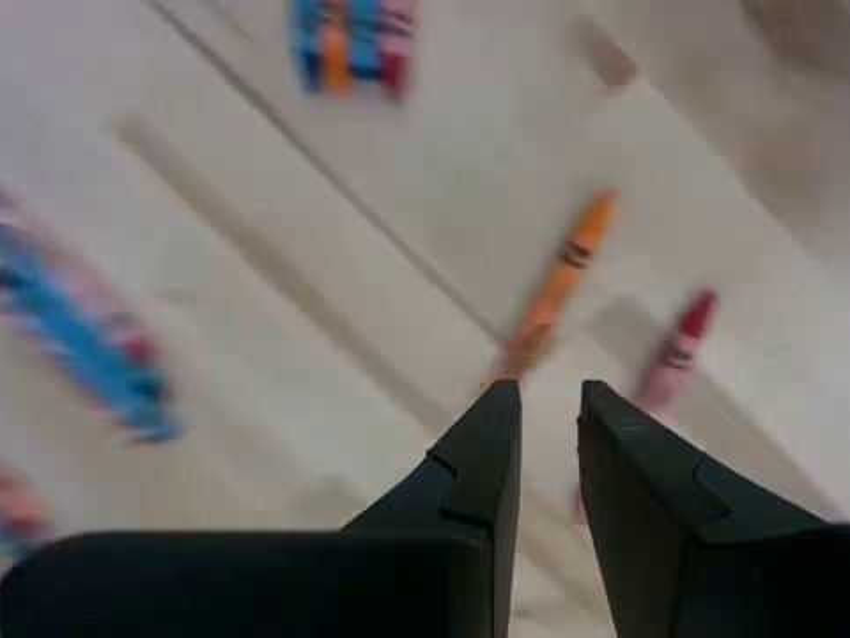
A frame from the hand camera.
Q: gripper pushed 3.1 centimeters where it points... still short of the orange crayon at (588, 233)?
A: yes
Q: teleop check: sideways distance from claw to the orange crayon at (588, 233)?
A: right 1.4 centimeters
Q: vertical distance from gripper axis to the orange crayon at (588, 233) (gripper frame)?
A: up 1.9 centimeters
